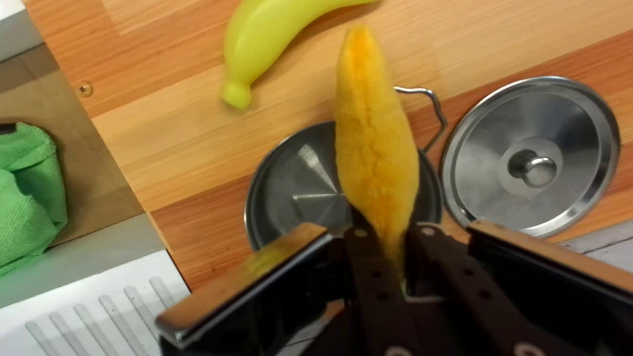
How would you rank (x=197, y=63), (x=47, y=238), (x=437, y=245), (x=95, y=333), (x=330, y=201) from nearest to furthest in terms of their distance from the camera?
1. (x=437, y=245)
2. (x=197, y=63)
3. (x=330, y=201)
4. (x=95, y=333)
5. (x=47, y=238)

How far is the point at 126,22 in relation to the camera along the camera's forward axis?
0.183 m

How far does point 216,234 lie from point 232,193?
0.029 meters

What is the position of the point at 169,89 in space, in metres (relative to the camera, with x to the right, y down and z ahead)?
(-0.078, -0.048, 0.193)

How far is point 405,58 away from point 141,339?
259 millimetres

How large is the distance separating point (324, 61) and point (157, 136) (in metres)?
0.101

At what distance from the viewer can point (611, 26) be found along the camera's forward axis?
186 millimetres

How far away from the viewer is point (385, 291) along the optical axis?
0.090 metres

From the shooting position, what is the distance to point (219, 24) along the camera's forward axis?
183 millimetres

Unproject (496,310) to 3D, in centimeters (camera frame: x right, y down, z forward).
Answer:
(4.0, 2.9, 8.1)

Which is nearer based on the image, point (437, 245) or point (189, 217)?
point (437, 245)

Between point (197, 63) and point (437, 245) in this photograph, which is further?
point (197, 63)

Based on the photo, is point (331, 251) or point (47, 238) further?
point (47, 238)

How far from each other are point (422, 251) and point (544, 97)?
0.436 feet

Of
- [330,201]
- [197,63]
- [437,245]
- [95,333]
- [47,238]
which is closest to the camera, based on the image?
[437,245]

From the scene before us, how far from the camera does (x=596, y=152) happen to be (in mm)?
201

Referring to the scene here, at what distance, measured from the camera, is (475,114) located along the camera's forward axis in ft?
0.645

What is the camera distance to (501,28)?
0.186 metres

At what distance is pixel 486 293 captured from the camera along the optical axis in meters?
0.089

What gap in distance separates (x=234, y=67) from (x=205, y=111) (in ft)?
0.122

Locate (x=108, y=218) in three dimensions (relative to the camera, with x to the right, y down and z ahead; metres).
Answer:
(-0.184, 0.035, 0.321)

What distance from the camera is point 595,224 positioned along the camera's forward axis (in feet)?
0.732

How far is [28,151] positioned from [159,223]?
15.6 cm
